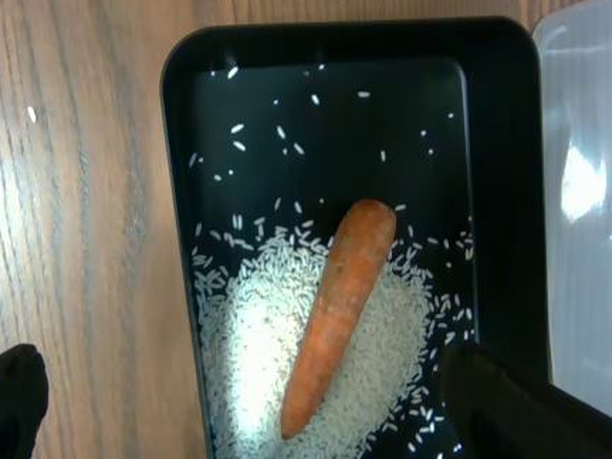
the carrot seen at (x=365, y=236) camera depth (inches): 9
the carrot seen at (x=365, y=236) side relative to gripper (left/right): right
